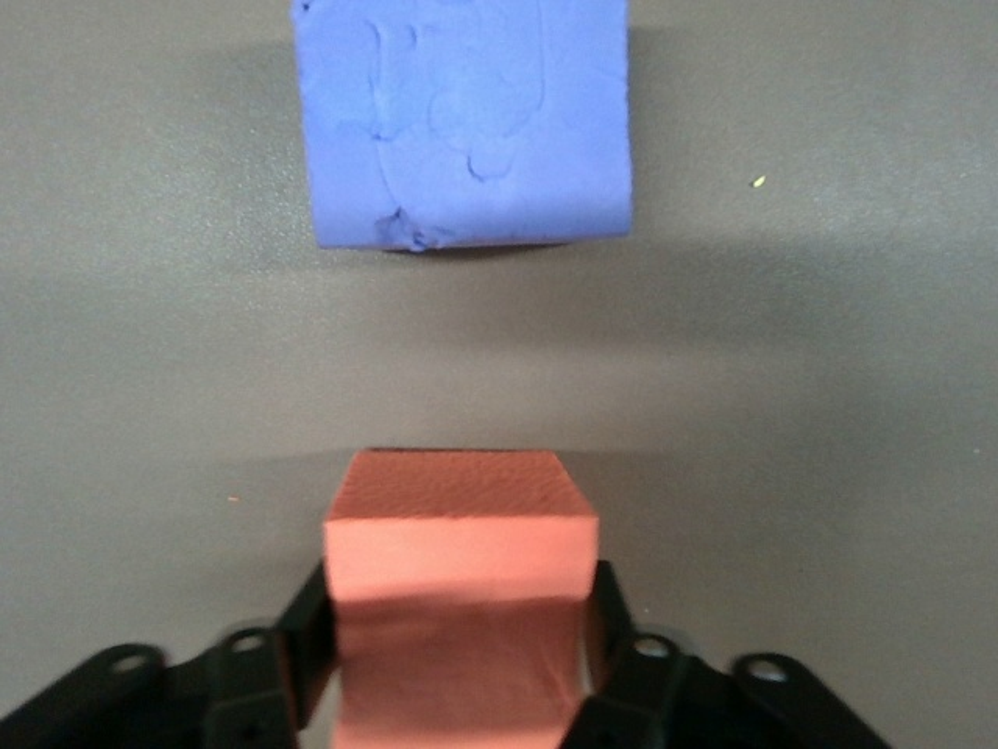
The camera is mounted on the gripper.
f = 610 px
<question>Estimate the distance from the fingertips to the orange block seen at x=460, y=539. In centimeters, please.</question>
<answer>Approximately 3.9 cm</answer>
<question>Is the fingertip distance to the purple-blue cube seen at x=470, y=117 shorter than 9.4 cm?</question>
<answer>Nope</answer>
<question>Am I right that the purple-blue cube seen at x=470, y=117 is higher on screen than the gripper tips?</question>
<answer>Yep</answer>
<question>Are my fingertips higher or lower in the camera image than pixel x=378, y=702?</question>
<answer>Higher</answer>
